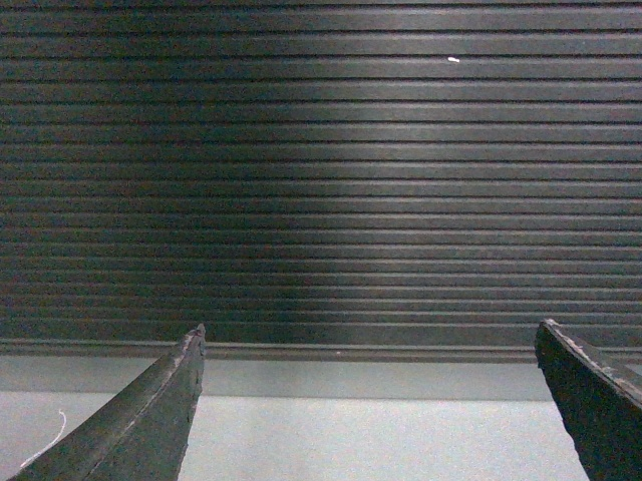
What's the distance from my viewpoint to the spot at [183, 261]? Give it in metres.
0.540 metres.
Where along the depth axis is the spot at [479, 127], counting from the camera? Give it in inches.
17.8 inches.
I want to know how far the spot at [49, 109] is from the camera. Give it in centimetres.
45.3 centimetres.
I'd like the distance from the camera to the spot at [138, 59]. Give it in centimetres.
42.6 centimetres.
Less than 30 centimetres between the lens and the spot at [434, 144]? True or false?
False.
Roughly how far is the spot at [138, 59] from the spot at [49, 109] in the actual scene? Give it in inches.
4.9 inches.
